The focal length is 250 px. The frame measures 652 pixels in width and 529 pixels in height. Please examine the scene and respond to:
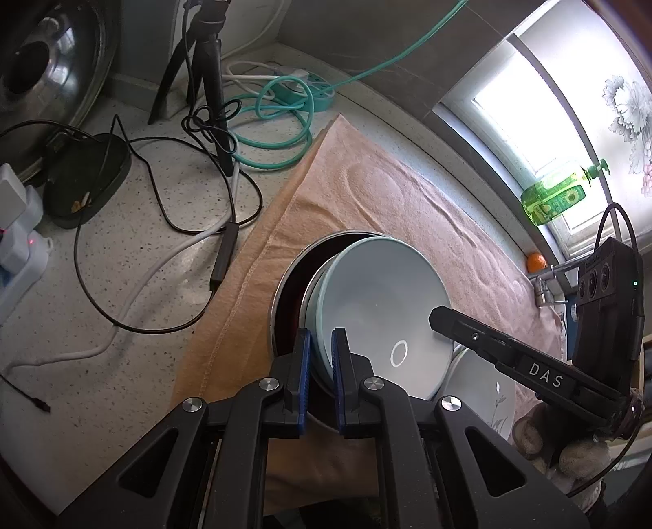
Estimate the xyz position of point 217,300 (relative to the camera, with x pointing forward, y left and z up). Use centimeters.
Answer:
(18.5, 8.1, -2.4)

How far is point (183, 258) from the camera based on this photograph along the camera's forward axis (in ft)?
0.71

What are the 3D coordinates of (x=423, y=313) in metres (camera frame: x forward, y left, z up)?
(0.170, -0.074, -0.031)

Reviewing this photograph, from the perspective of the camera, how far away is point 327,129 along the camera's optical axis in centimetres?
29.5

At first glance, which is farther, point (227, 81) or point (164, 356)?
point (227, 81)

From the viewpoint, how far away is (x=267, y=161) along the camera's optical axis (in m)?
0.29

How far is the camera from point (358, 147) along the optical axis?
1.049 feet

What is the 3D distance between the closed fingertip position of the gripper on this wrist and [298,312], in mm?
19

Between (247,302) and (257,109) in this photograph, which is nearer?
(247,302)

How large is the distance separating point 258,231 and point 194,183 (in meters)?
0.11

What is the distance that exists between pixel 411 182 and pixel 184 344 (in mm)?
358

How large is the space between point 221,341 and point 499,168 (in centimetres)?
66.8

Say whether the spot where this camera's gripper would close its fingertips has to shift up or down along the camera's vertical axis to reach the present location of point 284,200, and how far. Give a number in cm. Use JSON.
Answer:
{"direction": "up", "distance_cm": 10.2}

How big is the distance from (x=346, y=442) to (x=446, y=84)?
57.1 cm

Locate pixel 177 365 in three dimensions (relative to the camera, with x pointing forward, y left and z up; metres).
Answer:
(0.184, 0.127, -0.084)

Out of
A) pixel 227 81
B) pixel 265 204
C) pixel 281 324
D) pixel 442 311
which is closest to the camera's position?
pixel 281 324

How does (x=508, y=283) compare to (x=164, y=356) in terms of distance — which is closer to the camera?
(x=164, y=356)

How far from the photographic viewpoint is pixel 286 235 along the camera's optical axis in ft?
0.75

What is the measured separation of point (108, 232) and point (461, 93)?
0.70 meters

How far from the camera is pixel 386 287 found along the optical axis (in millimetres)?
168

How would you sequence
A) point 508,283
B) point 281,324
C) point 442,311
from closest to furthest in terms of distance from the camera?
point 281,324 < point 442,311 < point 508,283

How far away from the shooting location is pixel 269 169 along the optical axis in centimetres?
28.2

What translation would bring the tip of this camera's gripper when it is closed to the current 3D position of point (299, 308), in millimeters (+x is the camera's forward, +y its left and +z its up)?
(11, 12, 13)

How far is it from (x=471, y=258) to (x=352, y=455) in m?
0.33

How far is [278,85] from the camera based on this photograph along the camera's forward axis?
324 mm

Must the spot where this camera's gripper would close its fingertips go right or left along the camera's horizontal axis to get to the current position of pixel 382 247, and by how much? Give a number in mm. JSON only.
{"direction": "right", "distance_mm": 39}

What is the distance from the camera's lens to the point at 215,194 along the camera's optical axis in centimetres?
25.1
